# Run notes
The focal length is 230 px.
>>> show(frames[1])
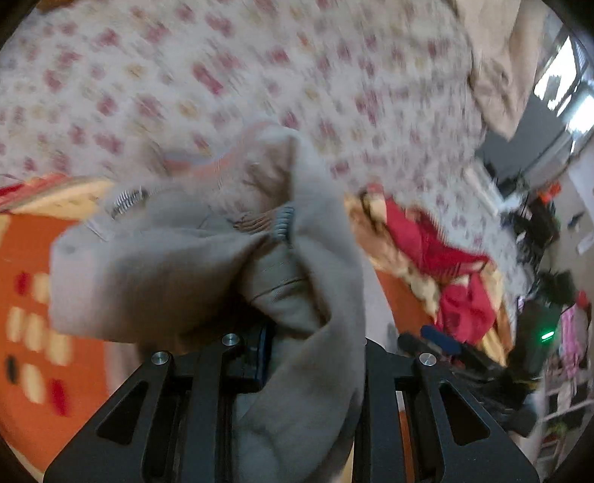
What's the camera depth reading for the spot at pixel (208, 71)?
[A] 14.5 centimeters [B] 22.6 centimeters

[B] 22.6 centimeters

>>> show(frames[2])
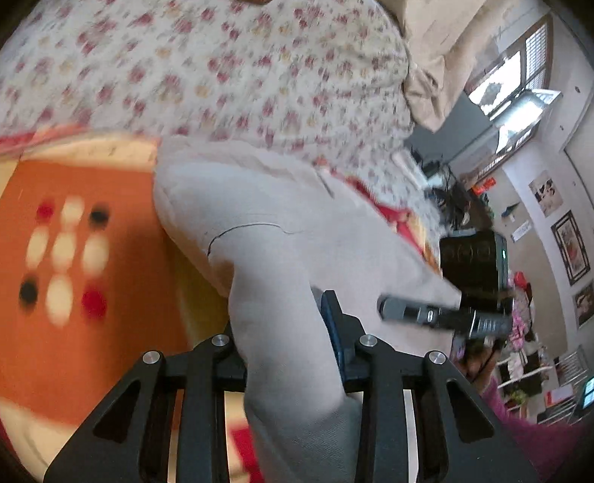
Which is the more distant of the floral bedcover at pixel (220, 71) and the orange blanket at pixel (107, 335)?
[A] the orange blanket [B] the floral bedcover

[B] the floral bedcover

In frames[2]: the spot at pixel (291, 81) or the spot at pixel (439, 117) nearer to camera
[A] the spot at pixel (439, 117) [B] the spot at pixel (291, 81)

[B] the spot at pixel (291, 81)

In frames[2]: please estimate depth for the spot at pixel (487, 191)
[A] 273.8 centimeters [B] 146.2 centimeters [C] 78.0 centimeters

[A] 273.8 centimeters

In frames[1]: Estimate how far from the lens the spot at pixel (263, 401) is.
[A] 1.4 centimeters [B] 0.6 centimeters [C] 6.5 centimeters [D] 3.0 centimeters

[C] 6.5 centimeters

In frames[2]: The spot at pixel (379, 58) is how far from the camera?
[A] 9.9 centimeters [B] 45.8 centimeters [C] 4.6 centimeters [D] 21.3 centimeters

[B] 45.8 centimeters

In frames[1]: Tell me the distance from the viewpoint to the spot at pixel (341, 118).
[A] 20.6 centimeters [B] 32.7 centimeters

[B] 32.7 centimeters

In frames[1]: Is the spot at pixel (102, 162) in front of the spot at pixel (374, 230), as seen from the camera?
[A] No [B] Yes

[B] Yes

